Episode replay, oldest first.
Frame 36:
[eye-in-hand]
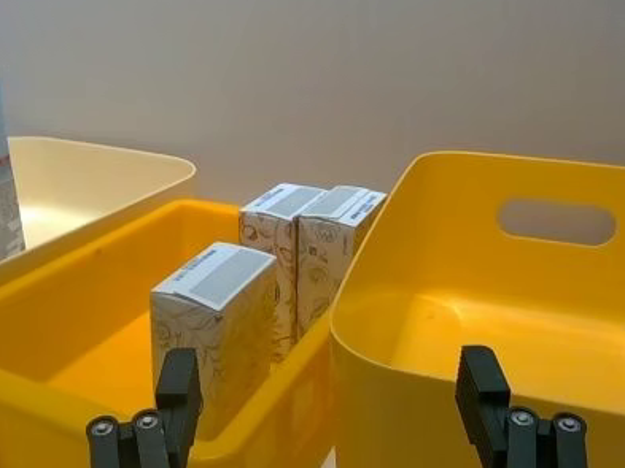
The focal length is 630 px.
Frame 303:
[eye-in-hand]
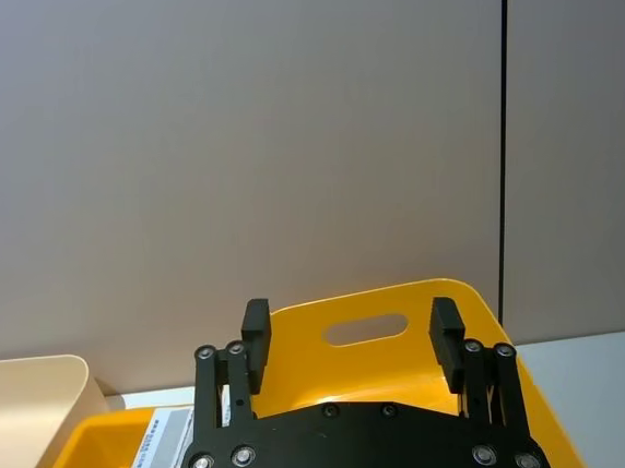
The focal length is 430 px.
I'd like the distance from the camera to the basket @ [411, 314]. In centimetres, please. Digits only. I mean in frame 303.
41

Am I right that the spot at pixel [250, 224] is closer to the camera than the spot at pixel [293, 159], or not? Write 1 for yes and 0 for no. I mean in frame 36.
1

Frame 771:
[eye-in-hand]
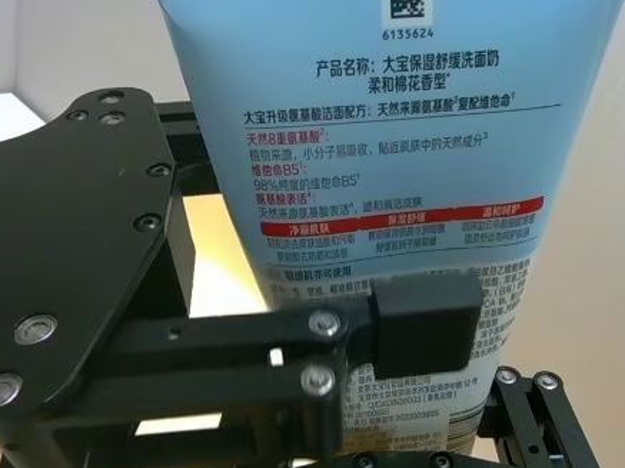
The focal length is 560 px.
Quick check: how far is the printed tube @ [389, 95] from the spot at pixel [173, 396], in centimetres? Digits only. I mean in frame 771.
6

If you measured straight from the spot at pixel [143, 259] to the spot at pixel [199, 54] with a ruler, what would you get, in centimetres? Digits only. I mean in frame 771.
4

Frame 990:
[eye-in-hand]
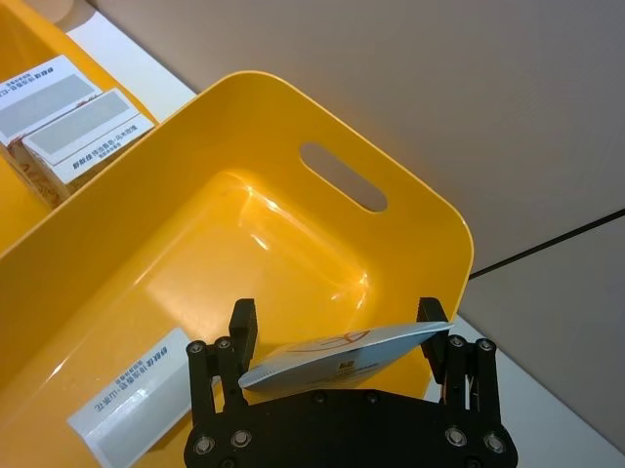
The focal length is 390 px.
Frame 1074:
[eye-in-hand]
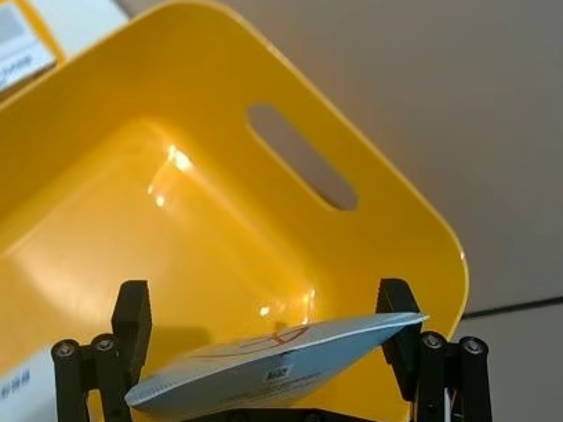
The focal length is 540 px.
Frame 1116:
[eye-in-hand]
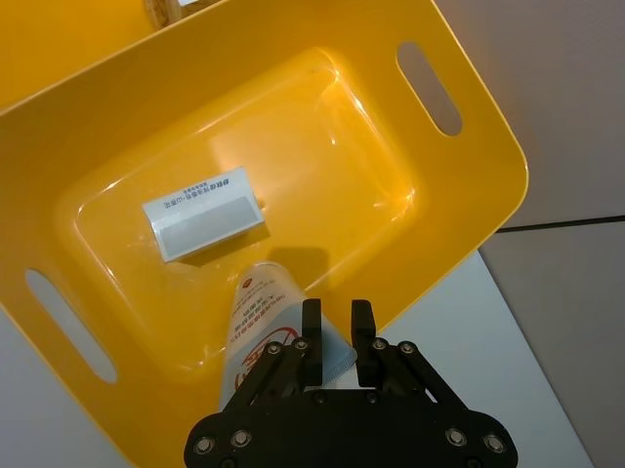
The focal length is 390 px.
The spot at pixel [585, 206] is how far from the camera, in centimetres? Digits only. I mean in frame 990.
22

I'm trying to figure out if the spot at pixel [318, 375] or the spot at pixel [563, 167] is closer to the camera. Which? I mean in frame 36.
spot at pixel [318, 375]

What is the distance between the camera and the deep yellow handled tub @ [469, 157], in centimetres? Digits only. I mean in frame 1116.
29

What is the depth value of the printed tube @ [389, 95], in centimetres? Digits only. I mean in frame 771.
9

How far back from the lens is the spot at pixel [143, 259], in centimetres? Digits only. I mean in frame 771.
10

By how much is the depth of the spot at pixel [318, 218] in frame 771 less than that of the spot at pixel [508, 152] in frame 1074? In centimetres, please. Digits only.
14

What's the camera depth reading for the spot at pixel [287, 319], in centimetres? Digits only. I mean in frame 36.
38

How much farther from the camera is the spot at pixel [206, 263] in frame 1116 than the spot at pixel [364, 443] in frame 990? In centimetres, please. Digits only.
21

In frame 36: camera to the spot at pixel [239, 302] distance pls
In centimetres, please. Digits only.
27

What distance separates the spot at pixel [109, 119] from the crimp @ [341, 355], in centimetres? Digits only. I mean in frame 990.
19

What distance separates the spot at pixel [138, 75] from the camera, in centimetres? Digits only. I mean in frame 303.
32

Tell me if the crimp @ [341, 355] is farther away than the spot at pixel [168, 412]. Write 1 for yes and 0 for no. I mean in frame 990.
0

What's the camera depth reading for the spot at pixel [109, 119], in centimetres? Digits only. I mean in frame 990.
22

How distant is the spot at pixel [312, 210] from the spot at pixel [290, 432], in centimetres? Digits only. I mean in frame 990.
24

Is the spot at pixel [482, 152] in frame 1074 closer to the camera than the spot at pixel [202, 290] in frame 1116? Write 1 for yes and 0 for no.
1

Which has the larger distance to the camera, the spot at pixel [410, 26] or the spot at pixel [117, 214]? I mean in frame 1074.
spot at pixel [117, 214]

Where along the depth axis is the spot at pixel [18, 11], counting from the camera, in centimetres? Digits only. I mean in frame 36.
59

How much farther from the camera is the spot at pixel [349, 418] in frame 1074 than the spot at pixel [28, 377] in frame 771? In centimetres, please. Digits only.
4

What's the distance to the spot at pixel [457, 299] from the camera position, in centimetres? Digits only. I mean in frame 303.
39

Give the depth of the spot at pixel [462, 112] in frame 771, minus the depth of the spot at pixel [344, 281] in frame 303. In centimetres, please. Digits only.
-33

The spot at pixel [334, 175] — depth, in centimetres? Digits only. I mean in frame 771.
10

